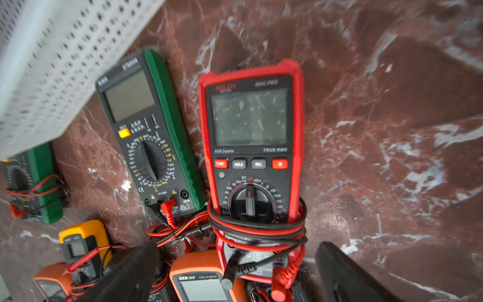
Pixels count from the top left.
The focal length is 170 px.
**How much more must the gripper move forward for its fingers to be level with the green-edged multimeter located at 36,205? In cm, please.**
14.0 cm

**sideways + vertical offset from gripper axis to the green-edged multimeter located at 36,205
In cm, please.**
Left: 32.0 cm / down: 10.4 cm

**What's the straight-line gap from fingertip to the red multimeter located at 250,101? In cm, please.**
9.2 cm

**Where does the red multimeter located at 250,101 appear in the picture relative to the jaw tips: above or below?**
Above

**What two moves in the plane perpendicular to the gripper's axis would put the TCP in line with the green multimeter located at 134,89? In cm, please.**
Left: 10.8 cm / up: 6.3 cm

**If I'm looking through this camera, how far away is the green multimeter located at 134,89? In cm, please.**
17.9 cm

